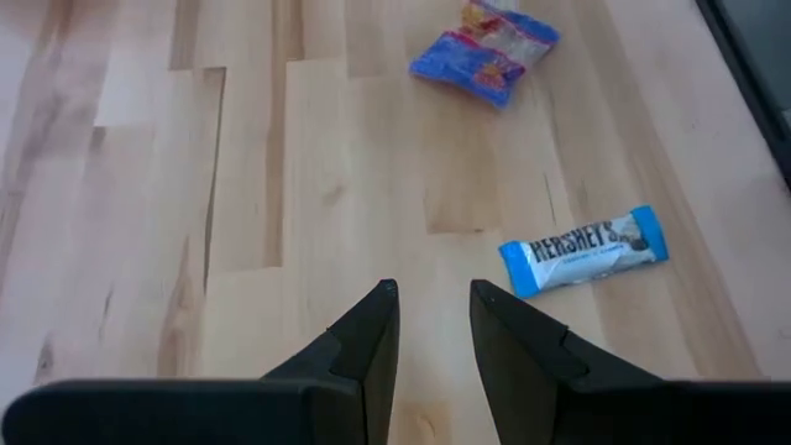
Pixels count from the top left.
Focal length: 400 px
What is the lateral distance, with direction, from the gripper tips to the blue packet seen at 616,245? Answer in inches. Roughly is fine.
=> right: 4 inches
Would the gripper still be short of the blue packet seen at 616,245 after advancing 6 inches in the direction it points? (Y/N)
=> N
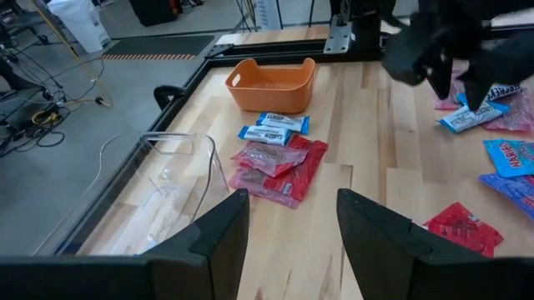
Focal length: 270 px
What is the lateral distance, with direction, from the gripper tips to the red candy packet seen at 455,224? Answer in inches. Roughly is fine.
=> right: 8 inches
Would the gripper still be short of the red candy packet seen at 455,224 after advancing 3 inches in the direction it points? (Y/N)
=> Y
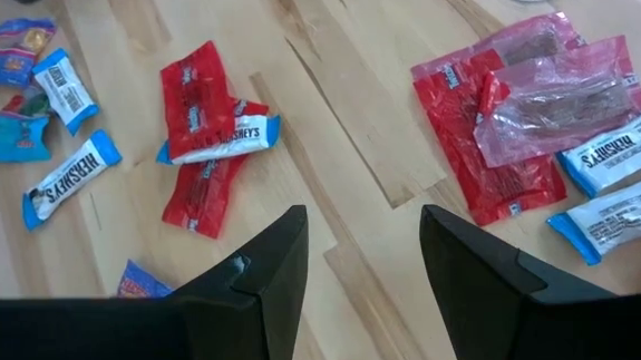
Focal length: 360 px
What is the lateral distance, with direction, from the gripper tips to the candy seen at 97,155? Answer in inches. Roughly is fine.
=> left: 8 inches
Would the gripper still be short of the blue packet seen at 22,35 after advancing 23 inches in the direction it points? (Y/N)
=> N
